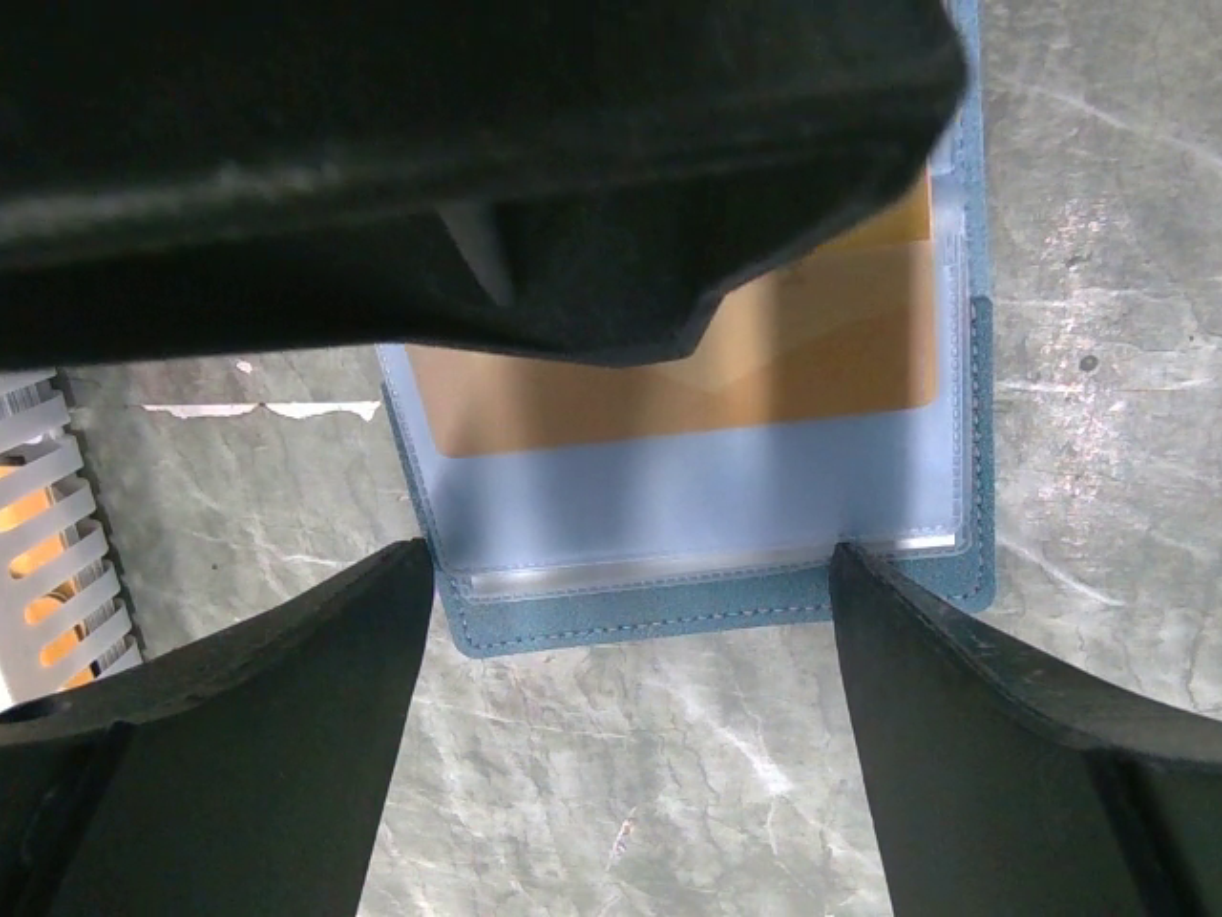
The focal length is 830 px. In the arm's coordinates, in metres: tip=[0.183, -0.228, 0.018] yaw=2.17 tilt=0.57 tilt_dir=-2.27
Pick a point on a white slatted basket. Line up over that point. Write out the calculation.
White slatted basket: pixel (29, 518)
Where the gripper would land: (631, 555)
Offset right in the image: about -0.112 m
Offset up in the image: about 0.004 m
Image right, in the arm's axes = (cos(yaw), sin(yaw)) = (cos(2.17), sin(2.17)) = (-0.564, 0.826)
Image up, in the arm's axes = (-sin(yaw), cos(yaw)) = (-0.826, -0.564)
Move = offset right * image right + offset up * image up = -0.112 * (-0.564, 0.826) + 0.004 * (-0.826, -0.564) = (0.060, -0.095) m
Target = tip + move = (0.183, -0.228) + (0.060, -0.095) = (0.243, -0.323) m
Distance to move = sqrt(0.060^2 + (-0.095)^2) = 0.112 m
Lined up already (within 0.02 m)? 0.112 >= 0.02, so no
